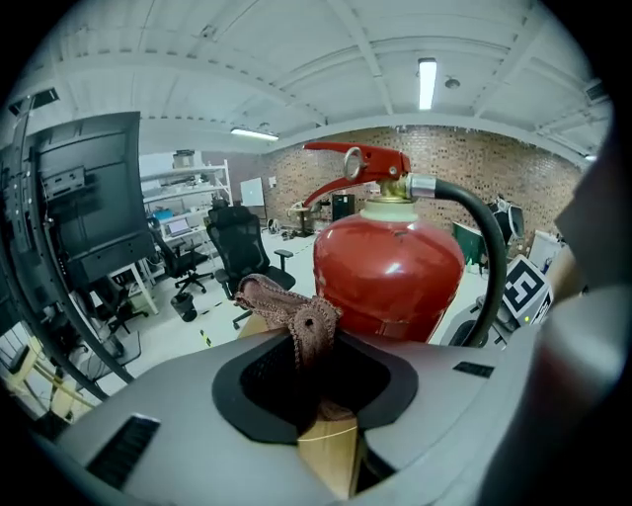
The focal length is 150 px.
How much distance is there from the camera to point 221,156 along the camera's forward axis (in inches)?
118.90

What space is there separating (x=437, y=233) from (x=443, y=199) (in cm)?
2.3

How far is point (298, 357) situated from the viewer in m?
0.087

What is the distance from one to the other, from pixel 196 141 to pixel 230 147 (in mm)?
898

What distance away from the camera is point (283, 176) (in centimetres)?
386.4

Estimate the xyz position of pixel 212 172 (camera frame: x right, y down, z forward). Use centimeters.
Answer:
(-210.0, -160.1, 262.4)

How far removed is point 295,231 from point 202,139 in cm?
303.9

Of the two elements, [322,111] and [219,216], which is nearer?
[219,216]

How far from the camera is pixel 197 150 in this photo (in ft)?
7.614

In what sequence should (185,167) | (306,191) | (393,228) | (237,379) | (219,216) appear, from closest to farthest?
(237,379) < (393,228) < (219,216) < (185,167) < (306,191)

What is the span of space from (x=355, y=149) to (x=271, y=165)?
471.9cm

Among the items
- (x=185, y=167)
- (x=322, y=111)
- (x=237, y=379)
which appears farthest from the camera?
(x=322, y=111)

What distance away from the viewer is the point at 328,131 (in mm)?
2898

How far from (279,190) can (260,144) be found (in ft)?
4.764

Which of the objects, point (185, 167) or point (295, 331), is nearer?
point (295, 331)

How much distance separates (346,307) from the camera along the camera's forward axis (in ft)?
0.340

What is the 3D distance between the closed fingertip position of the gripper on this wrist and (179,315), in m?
2.107

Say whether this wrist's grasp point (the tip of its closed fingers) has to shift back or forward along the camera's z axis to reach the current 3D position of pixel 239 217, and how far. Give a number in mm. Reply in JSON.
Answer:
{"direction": "forward", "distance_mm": 1196}

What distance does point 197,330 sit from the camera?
117.3 centimetres

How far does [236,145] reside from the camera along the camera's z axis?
9.975ft

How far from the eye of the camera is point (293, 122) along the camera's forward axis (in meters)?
2.820

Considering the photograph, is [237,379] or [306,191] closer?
[237,379]

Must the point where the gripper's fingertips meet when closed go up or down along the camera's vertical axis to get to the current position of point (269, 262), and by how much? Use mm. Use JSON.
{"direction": "down", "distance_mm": 97}

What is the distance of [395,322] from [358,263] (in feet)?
0.137

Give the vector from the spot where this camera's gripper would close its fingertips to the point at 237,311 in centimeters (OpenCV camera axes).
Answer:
(-82.3, 64.3, 135.2)

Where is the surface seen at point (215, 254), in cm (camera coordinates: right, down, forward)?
(-196.4, 13.1, 274.2)

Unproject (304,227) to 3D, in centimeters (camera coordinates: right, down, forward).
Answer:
(-19.6, -52.2, 380.2)
